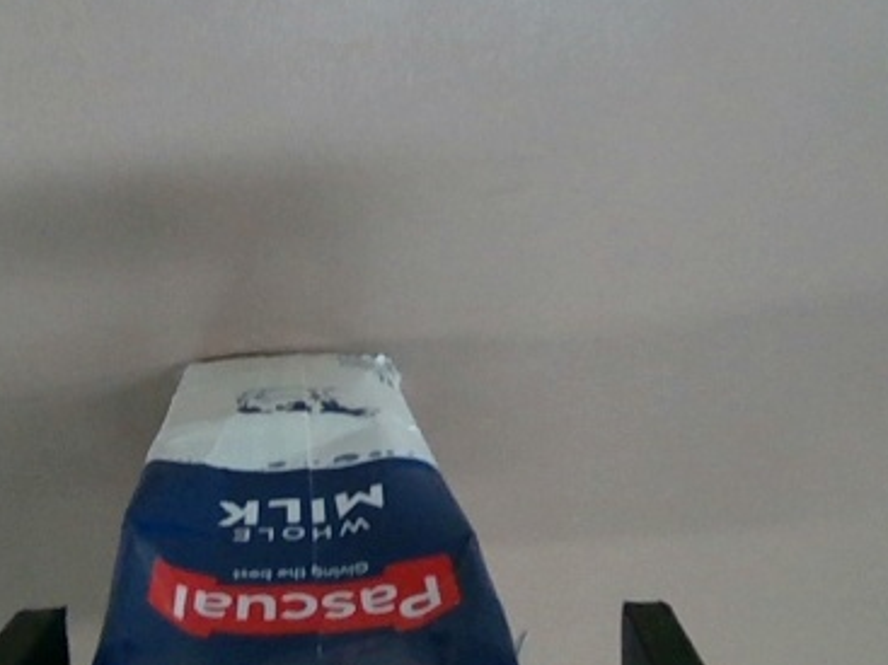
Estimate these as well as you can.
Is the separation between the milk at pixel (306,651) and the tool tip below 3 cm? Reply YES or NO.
YES
